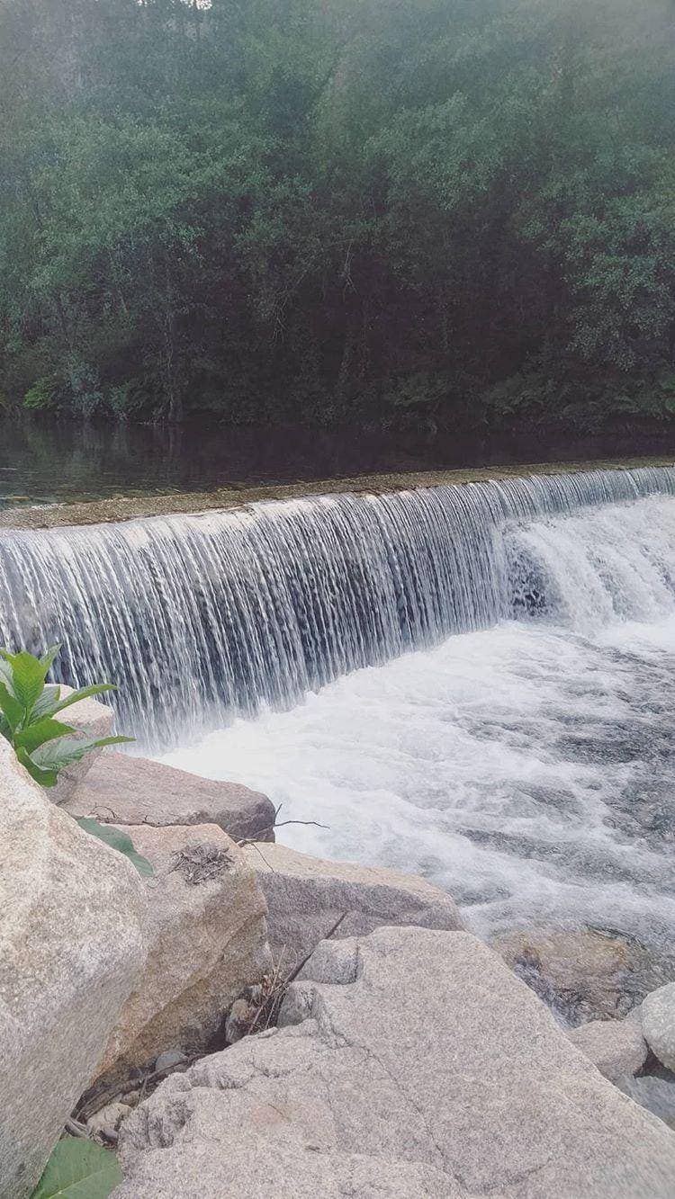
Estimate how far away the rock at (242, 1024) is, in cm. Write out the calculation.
Opposite edges: (246, 1000), (227, 1045)
Real size ≈ 14.4 cm
Size in the image = √((246 - 227)² + (1045 - 1000)²) = 49 px
Focal length ≈ 880 px
Distance from the camera = focal length · real size / size in the image = 880 · 14.4 / 49 = 258.6 cm
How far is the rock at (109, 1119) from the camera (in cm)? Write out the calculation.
Opposite edges: (118, 1101), (98, 1137)
Real size ≈ 9.8 cm
Size in the image = √((118 - 98)² + (1137 - 1101)²) = 41 px
Distance from the camera = focal length · real size / size in the image = 880 · 9.8 / 41 = 210.3 cm
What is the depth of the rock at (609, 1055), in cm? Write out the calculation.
Opposite edges: (570, 1040), (644, 1040)
Real size ≈ 25.3 cm
Size in the image = 644 - 570 = 74 px
Distance from the camera = focal length · real size / size in the image = 880 · 25.3 / 74 = 300.9 cm
